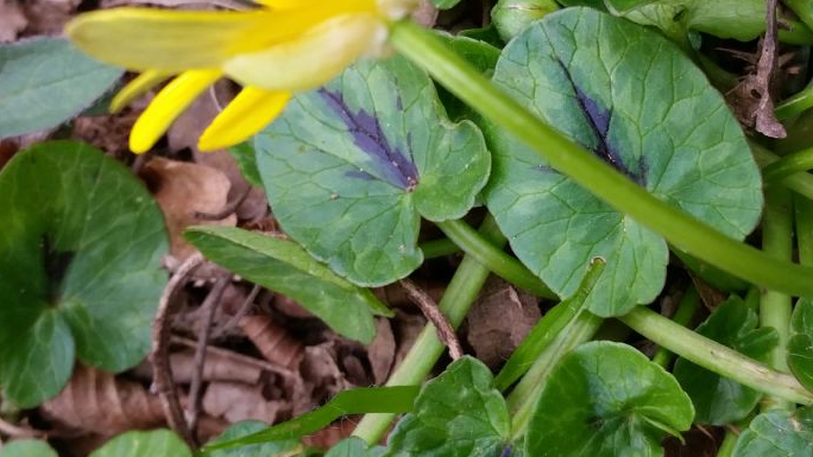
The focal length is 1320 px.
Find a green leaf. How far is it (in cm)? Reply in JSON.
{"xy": [624, 132], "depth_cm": 14.4}
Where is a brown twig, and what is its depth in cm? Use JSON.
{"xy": [163, 350], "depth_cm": 17.6}
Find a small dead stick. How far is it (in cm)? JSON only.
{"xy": [770, 48], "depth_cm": 14.5}
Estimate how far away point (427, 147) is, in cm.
15.2
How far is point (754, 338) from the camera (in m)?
0.147
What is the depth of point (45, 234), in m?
0.179
